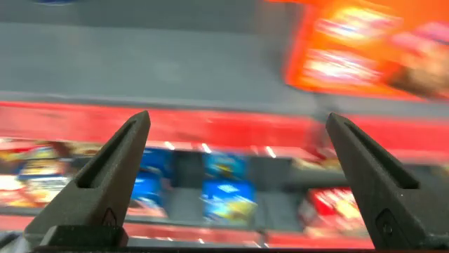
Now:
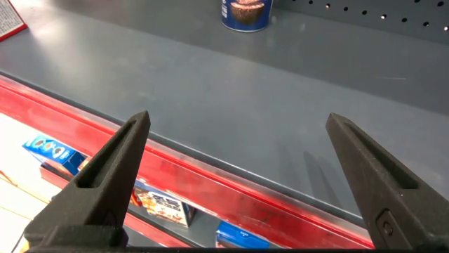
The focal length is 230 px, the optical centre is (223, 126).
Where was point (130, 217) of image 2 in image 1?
hidden
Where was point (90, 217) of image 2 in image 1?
on the gripper
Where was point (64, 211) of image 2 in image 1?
on the gripper
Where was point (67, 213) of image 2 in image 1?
on the gripper
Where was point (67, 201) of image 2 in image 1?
on the gripper
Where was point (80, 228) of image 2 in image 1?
on the gripper
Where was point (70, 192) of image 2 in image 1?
on the gripper
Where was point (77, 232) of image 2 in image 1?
on the gripper
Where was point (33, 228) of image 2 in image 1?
on the gripper
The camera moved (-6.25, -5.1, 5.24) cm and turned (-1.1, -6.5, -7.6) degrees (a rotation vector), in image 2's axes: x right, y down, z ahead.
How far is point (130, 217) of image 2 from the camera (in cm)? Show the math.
Same point in image 1: hidden, so can't triangulate
Depth ≈ 51.3 cm
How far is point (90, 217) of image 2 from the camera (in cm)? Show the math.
Same point in image 1: it moves with the camera, so can't triangulate
Depth ≈ 6.6 cm
